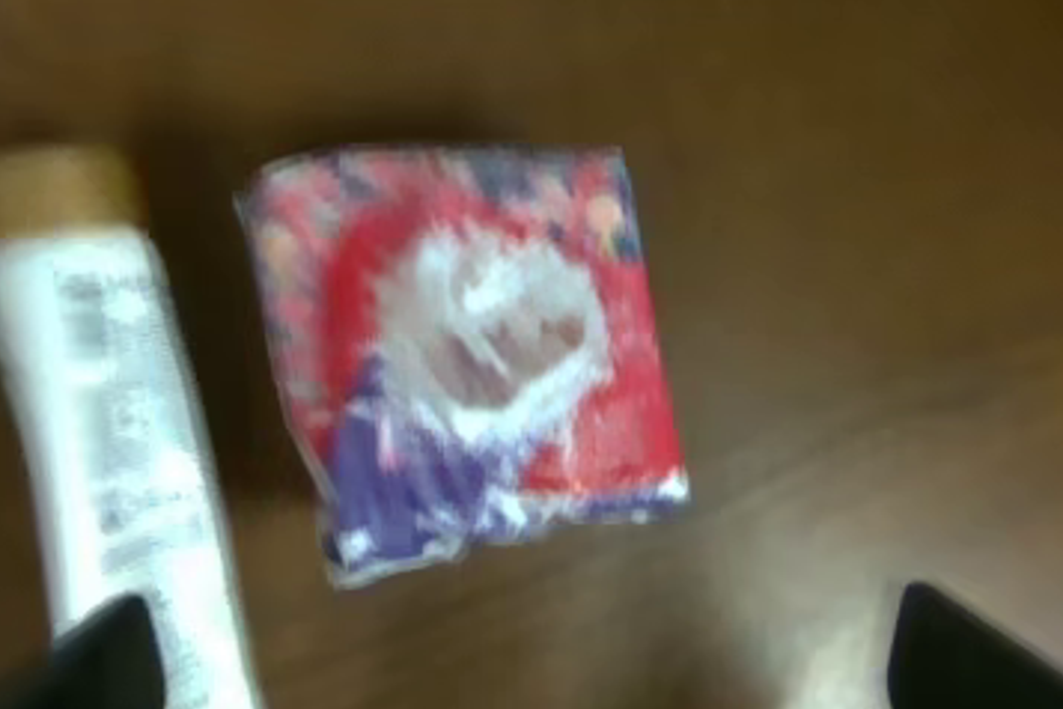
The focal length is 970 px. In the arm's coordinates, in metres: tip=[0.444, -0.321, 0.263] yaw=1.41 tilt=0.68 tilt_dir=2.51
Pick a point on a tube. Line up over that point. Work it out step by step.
Tube: pixel (69, 281)
Going straight down, the gripper lands at: (268, 491)
Error right in the picture ≈ -0.064 m
Error up in the picture ≈ 0.064 m
Picture right, in the arm's axes = (cos(yaw), sin(yaw)) = (cos(1.41), sin(1.41)) = (0.160, 0.987)
Picture up, in the arm's axes = (-sin(yaw), cos(yaw)) = (-0.987, 0.160)
Move = error right × picture right + error up × picture up = -0.064 × (0.160, 0.987) + 0.064 × (-0.987, 0.160) = (-0.073, -0.053) m
New position = tip + move = (0.444, -0.321) + (-0.073, -0.053) = (0.371, -0.374) m
Distance to move = √((-0.073)² + (-0.053)²) = 0.090 m
Lined up to begin with (within 0.02 m)? 0.090 ≥ 0.02, so no
